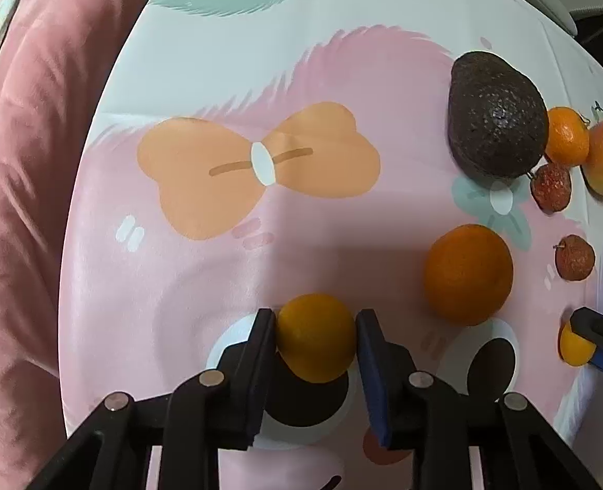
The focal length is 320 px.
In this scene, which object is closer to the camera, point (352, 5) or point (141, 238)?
point (141, 238)

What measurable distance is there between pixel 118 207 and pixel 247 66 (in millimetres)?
93

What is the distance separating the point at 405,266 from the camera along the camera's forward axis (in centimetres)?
14.7

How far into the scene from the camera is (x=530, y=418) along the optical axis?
5.6 cm

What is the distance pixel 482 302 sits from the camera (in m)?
0.12

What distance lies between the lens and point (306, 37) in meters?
0.15

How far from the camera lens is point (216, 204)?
134 millimetres

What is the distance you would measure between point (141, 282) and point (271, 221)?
63 millimetres

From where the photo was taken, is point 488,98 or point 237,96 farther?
point 237,96

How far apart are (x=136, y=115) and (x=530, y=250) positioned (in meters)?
0.24

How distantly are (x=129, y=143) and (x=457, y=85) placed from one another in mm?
161

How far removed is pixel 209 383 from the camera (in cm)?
7.6

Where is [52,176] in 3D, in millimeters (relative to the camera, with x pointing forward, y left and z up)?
(289, 298, 79)

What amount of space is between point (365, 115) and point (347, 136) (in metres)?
0.02

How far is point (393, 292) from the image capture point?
0.476 feet

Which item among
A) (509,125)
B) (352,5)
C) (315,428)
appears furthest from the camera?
(352,5)

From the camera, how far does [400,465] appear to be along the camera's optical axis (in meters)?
0.14

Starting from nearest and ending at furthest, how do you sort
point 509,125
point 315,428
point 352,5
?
point 509,125, point 315,428, point 352,5

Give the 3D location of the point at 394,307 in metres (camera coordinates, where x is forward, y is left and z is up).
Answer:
(0.145, -0.044, -0.030)

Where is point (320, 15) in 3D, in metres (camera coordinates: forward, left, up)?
(0.153, -0.010, 0.135)

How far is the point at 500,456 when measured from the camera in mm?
53

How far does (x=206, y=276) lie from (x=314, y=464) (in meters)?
0.11

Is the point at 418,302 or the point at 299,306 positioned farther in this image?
the point at 418,302
